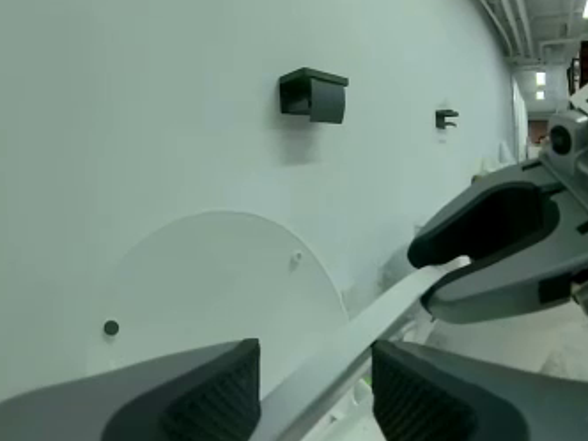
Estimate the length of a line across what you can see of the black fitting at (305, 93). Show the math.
Actual span ≈ 18.3 cm
Edges: (279, 87), (344, 103)
Apparent span = √((344 - 279)² + (103 - 87)²) = 67 px
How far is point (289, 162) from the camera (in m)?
0.736
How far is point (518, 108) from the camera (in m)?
4.163
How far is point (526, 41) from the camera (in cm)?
284.6
